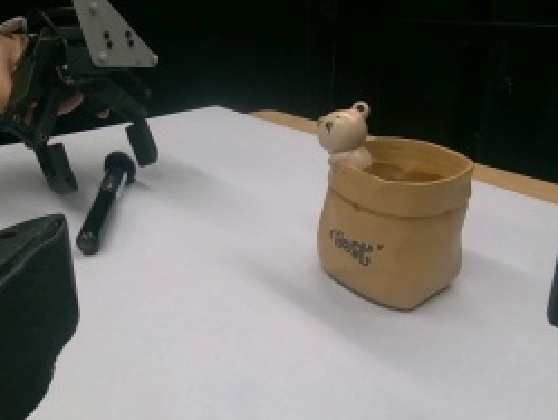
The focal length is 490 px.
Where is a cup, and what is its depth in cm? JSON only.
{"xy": [396, 222], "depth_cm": 24.9}
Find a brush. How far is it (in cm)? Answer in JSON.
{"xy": [103, 199], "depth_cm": 38.5}
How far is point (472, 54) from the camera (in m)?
1.50
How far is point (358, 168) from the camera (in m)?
0.27
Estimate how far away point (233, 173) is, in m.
0.48
